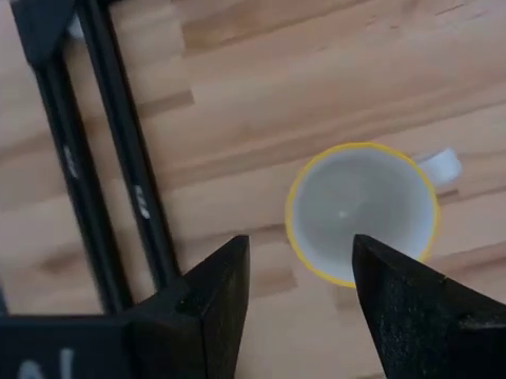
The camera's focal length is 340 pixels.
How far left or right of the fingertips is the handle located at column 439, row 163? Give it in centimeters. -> right: 9
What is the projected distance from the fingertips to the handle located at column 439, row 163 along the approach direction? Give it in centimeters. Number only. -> 10
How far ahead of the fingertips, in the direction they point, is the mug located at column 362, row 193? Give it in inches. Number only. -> 4
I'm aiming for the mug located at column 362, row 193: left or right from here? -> right
